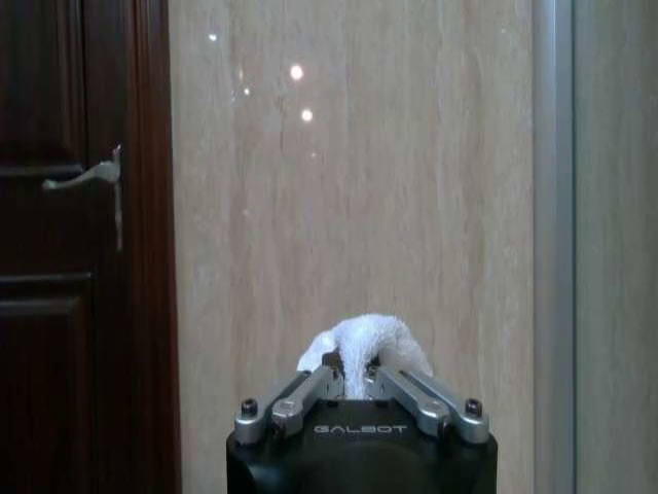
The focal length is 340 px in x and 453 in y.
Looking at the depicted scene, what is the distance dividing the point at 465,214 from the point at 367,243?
0.439 feet

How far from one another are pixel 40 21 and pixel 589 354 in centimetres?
89.3

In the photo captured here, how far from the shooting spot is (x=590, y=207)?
1.346 ft

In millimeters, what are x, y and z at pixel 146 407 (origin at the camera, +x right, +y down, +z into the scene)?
(-245, 150, 431)

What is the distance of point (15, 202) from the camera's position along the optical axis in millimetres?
541

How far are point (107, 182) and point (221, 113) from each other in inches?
9.44

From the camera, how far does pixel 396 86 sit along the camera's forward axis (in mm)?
444

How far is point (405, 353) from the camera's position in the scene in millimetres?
182

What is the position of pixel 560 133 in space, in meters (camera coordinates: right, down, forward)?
(0.285, -0.114, 0.414)

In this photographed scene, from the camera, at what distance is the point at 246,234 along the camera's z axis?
0.45 metres

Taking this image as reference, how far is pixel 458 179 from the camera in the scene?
1.457 ft

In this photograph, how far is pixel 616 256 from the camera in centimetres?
42.1

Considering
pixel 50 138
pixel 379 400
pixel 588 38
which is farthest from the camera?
pixel 50 138

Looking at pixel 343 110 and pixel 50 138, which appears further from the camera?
pixel 50 138

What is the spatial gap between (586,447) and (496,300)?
17.7 cm

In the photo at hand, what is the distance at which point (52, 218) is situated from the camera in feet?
1.77

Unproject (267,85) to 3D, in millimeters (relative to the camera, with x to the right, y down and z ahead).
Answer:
(-88, -169, 444)

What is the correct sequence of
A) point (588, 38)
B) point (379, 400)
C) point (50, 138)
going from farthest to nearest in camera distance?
point (50, 138)
point (588, 38)
point (379, 400)

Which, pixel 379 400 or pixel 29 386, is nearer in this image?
pixel 379 400

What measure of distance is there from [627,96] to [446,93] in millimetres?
218

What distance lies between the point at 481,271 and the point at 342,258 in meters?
0.19

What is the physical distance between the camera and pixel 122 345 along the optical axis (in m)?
0.55

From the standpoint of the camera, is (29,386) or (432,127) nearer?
(432,127)
